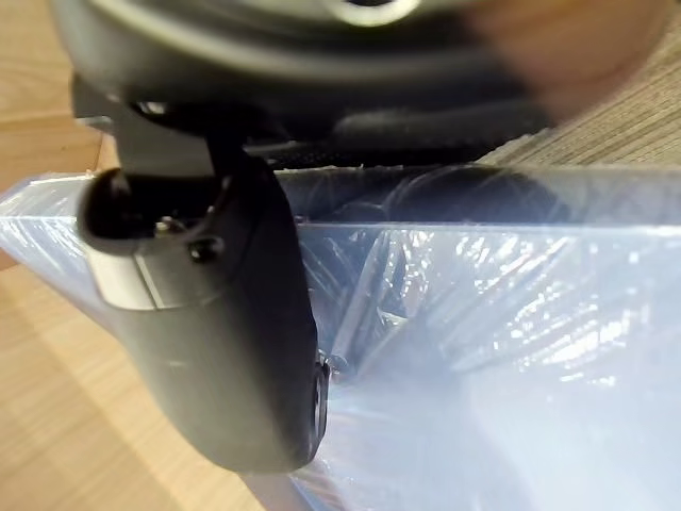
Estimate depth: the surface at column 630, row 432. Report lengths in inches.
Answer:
3.2 in
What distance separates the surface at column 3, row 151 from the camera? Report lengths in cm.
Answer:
29.9 cm
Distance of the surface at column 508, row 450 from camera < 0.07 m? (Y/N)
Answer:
N
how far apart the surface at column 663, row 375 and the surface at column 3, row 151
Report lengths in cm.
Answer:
47.5 cm
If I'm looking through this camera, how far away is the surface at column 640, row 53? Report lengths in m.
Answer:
0.049 m
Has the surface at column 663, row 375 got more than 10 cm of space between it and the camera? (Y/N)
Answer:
N
